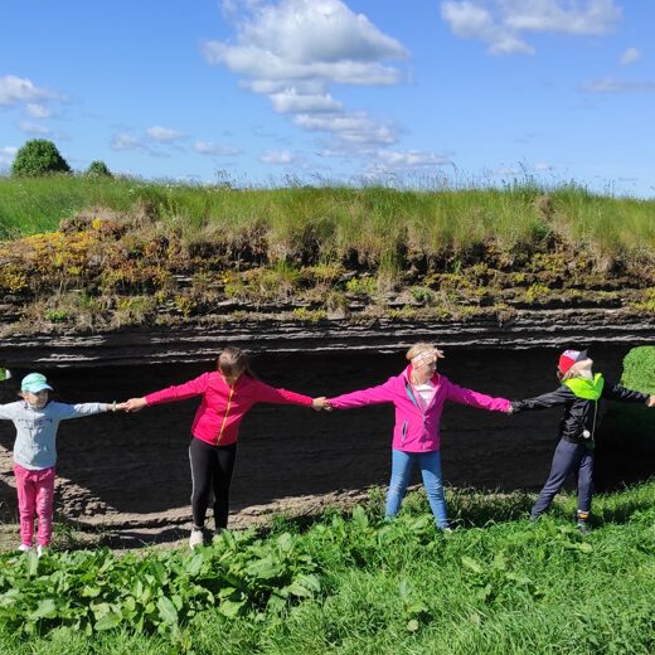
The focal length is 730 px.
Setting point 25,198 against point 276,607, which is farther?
point 25,198

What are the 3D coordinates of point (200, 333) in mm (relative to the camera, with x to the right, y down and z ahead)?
(-1163, 53, 6700)

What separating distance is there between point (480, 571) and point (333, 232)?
3925 millimetres

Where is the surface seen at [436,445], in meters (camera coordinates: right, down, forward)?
(0.98, 1.06, 6.52)

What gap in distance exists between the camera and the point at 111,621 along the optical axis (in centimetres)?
446

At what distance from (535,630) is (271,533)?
314cm

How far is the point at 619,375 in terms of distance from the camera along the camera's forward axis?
843 centimetres

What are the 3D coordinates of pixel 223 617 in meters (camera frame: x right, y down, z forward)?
(-0.67, 1.86, 4.64)

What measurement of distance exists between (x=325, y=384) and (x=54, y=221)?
3653mm

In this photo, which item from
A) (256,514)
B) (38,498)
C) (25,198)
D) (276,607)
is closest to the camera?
(276,607)

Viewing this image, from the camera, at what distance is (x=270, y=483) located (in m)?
7.54

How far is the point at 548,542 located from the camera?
5647 mm

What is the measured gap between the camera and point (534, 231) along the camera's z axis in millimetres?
8324

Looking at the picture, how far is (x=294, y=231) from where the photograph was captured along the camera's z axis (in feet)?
24.8

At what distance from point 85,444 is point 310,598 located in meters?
3.25

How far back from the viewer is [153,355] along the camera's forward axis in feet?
21.8

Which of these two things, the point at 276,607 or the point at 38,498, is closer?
the point at 276,607

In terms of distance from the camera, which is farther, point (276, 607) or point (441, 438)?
point (441, 438)

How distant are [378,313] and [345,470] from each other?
1.81 meters

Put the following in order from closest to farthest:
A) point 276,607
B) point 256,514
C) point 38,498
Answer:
point 276,607 < point 38,498 < point 256,514

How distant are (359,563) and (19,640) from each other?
2.40 m

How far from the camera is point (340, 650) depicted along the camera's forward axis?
14.1 ft

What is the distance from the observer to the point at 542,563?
5.40 m
